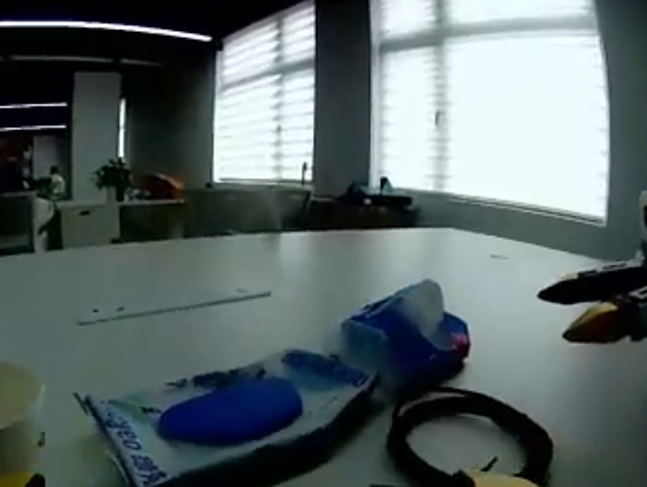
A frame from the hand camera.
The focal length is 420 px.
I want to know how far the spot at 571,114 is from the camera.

I'd say 193.5cm.

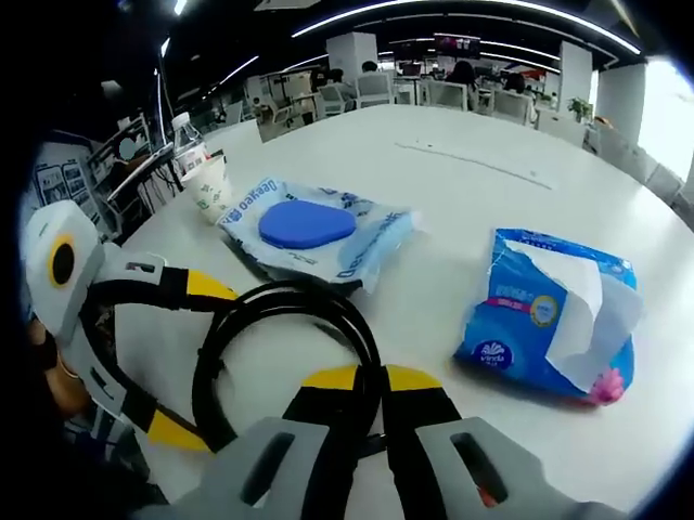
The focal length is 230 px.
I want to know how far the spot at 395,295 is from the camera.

I'd say 16.9cm.

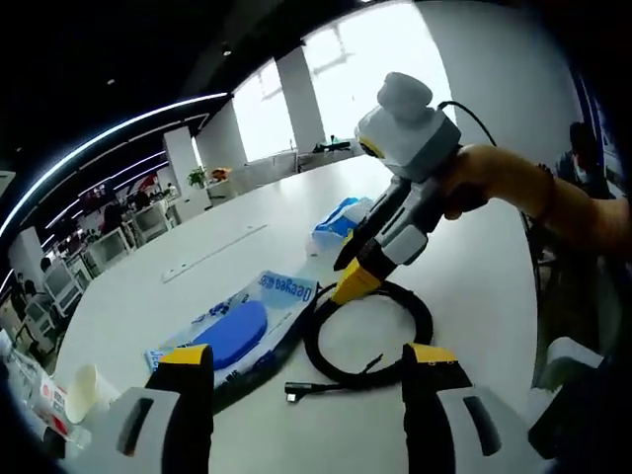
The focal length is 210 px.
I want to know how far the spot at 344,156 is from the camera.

I'd say 231.4cm.

